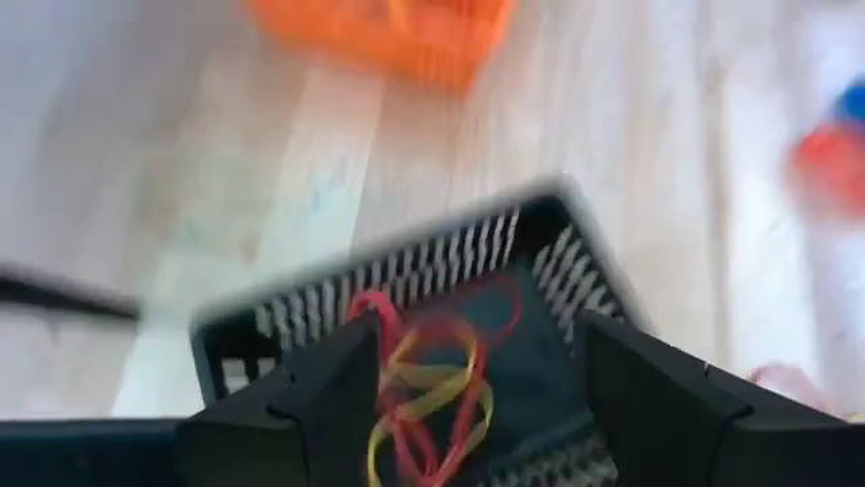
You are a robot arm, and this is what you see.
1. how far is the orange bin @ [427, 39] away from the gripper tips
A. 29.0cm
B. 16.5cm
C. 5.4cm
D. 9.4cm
B
